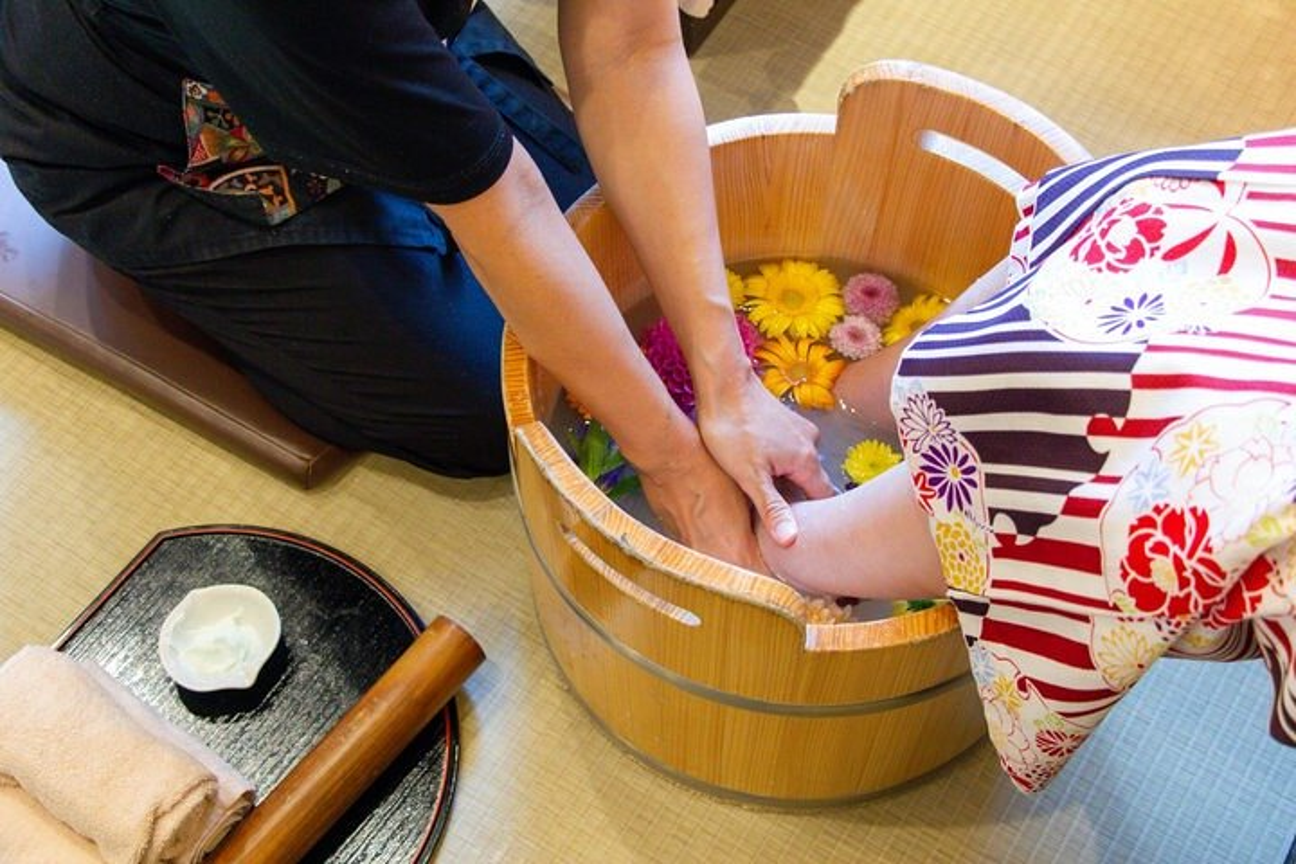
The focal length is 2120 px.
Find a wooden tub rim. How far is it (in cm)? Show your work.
Pixel: (674, 551)
Edge pixels: (668, 573), (906, 65)
Apparent span = √((906 − 668)² + (573 − 65)²) = 561 px
Physical span ≈ 34.7 cm
Distance from the camera = focal length × physical span ÷ apparent span = 2120 × 34.7 ÷ 561 = 131.1 cm
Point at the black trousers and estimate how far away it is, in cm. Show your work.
Pixel: (386, 310)
Edge pixels: (285, 411), (569, 116)
Apparent span = √((569 − 285)² + (411 − 116)²) = 409 px
Physical span ≈ 31.2 cm
Distance from the camera = focal length × physical span ÷ apparent span = 2120 × 31.2 ÷ 409 = 161.7 cm
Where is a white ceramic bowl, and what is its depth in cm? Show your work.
Pixel: (218, 638)
Edge pixels: (162, 666), (274, 609)
Apparent span = √((274 − 162)² + (666 − 609)²) = 126 px
Physical span ≈ 9.3 cm
Distance from the camera = focal length × physical span ÷ apparent span = 2120 × 9.3 ÷ 126 = 156.5 cm
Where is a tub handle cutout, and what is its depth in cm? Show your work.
Pixel: (627, 582)
Edge pixels: (560, 526), (701, 625)
Apparent span = √((701 − 560)² + (625 − 526)²) = 172 px
Physical span ≈ 10.8 cm
Distance from the camera = focal length × physical span ÷ apparent span = 2120 × 10.8 ÷ 172 = 133.1 cm
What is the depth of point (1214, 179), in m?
1.212
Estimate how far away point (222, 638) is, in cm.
156.7
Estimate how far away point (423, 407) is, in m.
1.616
